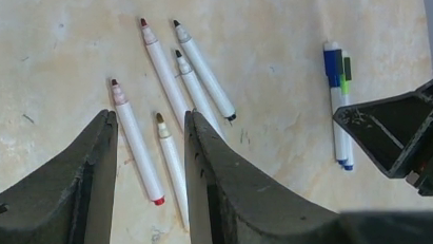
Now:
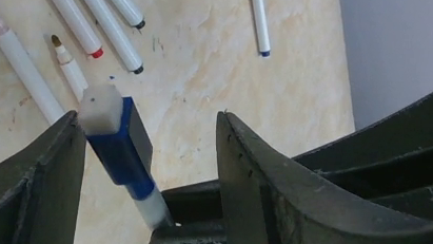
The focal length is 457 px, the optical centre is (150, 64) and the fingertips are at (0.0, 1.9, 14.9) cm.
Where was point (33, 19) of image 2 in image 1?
[146, 98]
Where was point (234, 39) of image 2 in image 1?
[319, 147]
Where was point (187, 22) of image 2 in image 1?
[274, 123]
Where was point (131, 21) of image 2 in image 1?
[224, 113]
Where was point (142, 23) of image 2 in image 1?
[233, 116]
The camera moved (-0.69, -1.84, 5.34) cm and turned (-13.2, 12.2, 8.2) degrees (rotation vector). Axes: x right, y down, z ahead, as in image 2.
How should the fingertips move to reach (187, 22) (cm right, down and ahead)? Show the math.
Same point in image 1: (274, 123)
Lens distortion: small
Corrected for the turn = (274, 123) rotated by (13.2, -12.2, -8.2) degrees = (173, 6)
Parallax in y = 6 - 22 = -16 px
Pixels from centre = 6 - 64 = -58 px
Depth = (focal length * move down - pixels from centre * move ahead) / parallax = (457 * (-1.84) - (-58) * 5.34) / (-16) = (-840.88 - (-309.72)) / (-16) = -531.16 / (-16) = 33.2 cm
Right of the camera = (x - centre x) * depth / focal length = (187 - 150) * 33.2 / 457 = 2.7 cm
Down from the camera = (y - centre y) * depth / focal length = (22 - 64) * 33.2 / 457 = -3.1 cm
Offset = (right, down, depth) - fingertips = (2.7, -3.1, 33.2) - (0.0, 1.9, 14.9) = (2.7, -5.0, 18.3) cm
If I closed now, would that point be between the fingertips? no
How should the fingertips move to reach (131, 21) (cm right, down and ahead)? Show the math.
Same point in image 1: (224, 113)
Lens distortion: small
Corrected for the turn = (224, 113) rotated by (13.2, -12.2, -8.2) degrees = (125, 3)
Parallax in y = 3 - 21 = -18 px
Pixels from centre = 3 - 64 = -61 px
Depth = (focal length * move down - pixels from centre * move ahead) / parallax = (457 * (-1.84) - (-61) * 5.34) / (-18) = (-840.88 - (-325.74)) / (-18) = -515.14 / (-18) = 28.6 cm
Right of the camera = (x - centre x) * depth / focal length = (131 - 150) * 28.6 / 457 = -1.2 cm
Down from the camera = (y - centre y) * depth / focal length = (21 - 64) * 28.6 / 457 = -2.7 cm
Offset = (right, down, depth) - fingertips = (-1.2, -2.7, 28.6) - (0.0, 1.9, 14.9) = (-1.2, -4.6, 13.7) cm
If I closed now, would that point be between the fingertips? no
